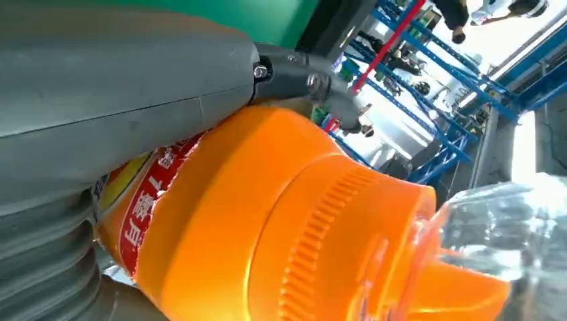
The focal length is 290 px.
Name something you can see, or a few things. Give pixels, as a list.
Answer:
- orange shoulder (267,221)

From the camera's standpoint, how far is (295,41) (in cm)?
82.8
